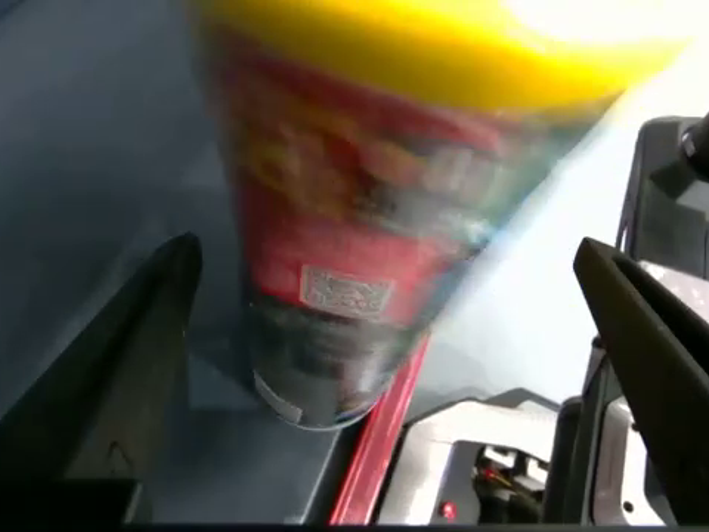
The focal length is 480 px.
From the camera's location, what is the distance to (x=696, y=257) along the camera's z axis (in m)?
0.44

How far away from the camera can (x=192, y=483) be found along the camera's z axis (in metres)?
0.20

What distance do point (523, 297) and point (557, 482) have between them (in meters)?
0.98

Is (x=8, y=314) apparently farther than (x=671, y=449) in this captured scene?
Yes

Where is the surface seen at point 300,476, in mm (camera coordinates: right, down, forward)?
(-23, 91, 207)

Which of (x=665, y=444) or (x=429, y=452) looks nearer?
(x=665, y=444)

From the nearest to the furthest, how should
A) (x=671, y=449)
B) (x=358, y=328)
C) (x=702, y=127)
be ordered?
(x=671, y=449) < (x=358, y=328) < (x=702, y=127)

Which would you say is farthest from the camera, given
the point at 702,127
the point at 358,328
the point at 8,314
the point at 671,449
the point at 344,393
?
the point at 702,127

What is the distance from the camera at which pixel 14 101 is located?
0.27m

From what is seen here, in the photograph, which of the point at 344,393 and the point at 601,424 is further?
the point at 601,424

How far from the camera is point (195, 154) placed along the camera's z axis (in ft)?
0.91

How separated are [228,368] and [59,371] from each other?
0.15m

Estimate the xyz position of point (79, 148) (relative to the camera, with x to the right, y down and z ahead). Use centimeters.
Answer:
(-15.1, -6.4, 26.5)

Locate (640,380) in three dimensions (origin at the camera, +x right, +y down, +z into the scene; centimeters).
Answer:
(6.1, 2.4, 10.2)

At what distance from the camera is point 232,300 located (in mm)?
240

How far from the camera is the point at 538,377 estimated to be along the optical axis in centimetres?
125.0

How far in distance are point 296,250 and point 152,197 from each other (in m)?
0.19

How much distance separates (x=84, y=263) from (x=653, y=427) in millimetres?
240

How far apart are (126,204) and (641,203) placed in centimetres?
45.7

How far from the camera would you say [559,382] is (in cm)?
124.3

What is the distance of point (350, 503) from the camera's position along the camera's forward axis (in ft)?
0.69

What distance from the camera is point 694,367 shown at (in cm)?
8.7

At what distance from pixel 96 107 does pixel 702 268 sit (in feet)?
1.62
